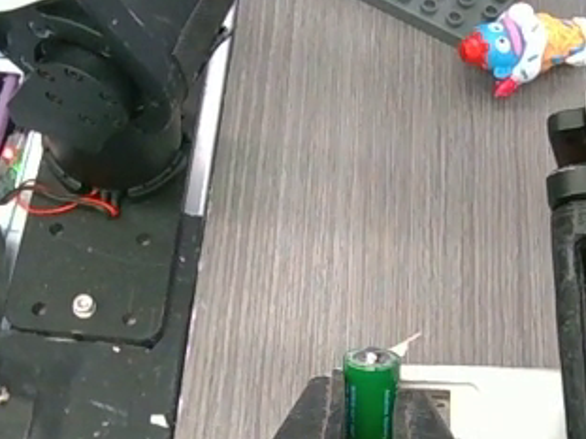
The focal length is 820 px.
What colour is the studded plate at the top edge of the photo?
The studded plate is dark grey.
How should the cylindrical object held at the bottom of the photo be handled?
It should be gripped gently but securely around its sides, without crushing or puncturing it.
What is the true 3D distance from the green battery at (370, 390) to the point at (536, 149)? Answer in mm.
Roughly 341 mm in a straight line.
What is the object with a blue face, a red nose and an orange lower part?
It is a small toy figurine resembling a clown.
